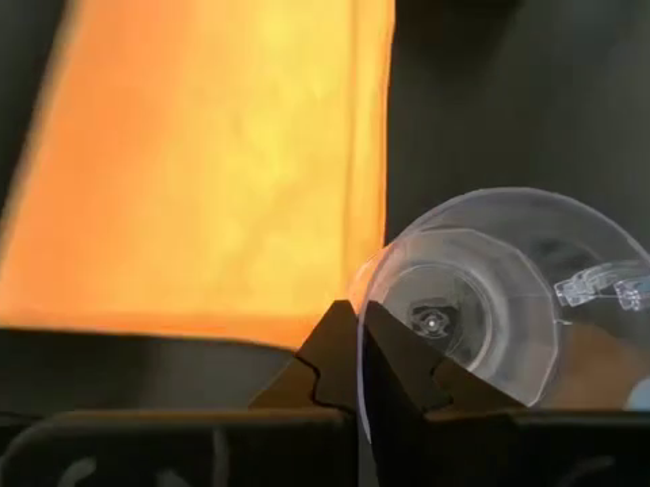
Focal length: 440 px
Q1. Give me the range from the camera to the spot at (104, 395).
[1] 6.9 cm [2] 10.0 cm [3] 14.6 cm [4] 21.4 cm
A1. 4

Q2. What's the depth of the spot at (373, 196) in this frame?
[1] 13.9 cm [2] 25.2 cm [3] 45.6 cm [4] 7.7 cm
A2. 2

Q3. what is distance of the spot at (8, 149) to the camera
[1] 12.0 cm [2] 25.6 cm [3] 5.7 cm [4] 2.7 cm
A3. 2

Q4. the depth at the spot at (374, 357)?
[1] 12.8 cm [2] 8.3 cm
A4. 2

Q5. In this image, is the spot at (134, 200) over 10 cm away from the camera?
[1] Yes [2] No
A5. 1

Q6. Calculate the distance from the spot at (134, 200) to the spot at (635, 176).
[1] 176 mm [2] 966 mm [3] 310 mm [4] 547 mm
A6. 3

